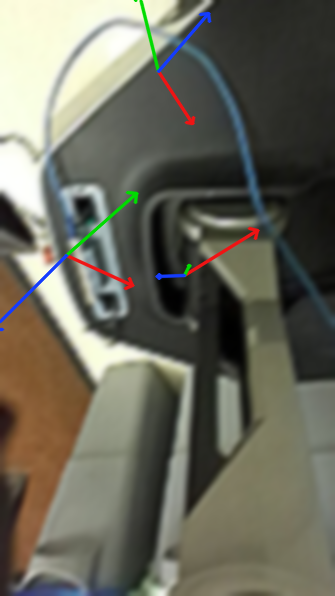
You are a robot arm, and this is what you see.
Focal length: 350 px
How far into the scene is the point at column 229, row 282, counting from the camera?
357 millimetres
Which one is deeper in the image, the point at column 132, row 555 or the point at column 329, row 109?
the point at column 132, row 555
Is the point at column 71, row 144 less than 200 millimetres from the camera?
nope
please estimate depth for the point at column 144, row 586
684 millimetres
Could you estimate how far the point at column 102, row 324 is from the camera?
598 millimetres
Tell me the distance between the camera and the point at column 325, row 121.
395 millimetres
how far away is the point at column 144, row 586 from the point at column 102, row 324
538 millimetres
